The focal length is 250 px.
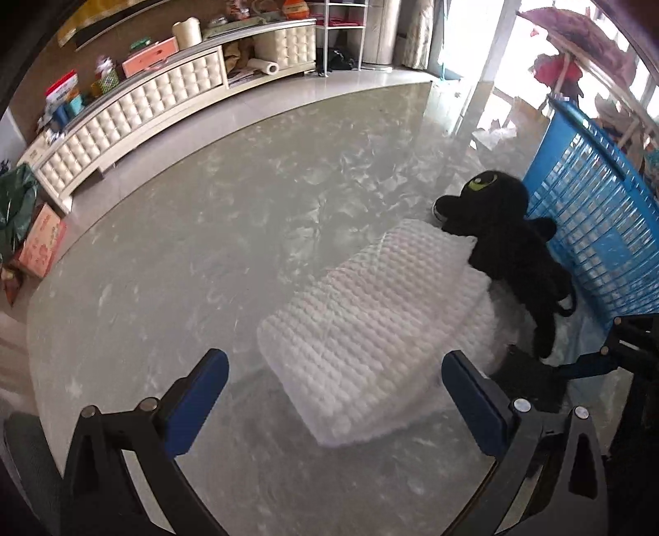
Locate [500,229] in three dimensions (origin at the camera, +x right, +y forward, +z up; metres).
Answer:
(0.120, 0.150, 0.034)

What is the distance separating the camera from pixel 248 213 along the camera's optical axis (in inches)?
7.60

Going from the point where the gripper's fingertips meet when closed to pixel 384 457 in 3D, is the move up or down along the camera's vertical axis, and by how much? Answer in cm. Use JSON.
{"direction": "down", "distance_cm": 7.6}

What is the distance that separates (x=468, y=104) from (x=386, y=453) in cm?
52.3

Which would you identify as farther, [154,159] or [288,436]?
[154,159]

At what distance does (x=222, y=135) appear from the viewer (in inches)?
35.22

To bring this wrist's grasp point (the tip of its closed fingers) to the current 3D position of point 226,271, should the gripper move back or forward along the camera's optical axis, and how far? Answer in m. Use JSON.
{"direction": "forward", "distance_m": 0.040}

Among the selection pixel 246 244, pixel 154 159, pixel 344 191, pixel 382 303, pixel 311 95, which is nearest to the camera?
pixel 382 303

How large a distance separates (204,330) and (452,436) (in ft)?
0.590

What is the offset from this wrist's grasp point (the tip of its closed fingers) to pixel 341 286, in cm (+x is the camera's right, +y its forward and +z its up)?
(0.5, 0.4, 2.9)

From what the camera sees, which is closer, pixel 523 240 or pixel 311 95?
pixel 523 240

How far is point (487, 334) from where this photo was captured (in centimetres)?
11.9

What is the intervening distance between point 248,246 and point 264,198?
0.048 meters

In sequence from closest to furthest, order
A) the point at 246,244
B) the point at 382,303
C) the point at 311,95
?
the point at 382,303, the point at 246,244, the point at 311,95

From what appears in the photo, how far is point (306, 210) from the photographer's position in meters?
0.197

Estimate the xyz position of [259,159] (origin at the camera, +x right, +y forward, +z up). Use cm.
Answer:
(-7.2, 22.3, 11.5)

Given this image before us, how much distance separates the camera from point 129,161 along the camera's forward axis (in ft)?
2.745

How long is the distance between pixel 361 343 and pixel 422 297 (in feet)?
0.135

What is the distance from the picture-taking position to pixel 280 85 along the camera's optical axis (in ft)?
3.658

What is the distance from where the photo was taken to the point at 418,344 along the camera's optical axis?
11.0 centimetres

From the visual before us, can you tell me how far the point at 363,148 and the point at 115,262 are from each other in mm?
268

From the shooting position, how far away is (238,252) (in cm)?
17.8

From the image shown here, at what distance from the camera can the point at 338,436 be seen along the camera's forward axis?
0.086m

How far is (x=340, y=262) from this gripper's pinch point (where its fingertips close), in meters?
0.065

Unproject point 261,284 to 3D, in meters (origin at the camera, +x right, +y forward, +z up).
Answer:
(-0.048, 0.168, -0.005)

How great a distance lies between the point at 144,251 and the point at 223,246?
0.081 meters

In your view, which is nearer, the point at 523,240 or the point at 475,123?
the point at 523,240
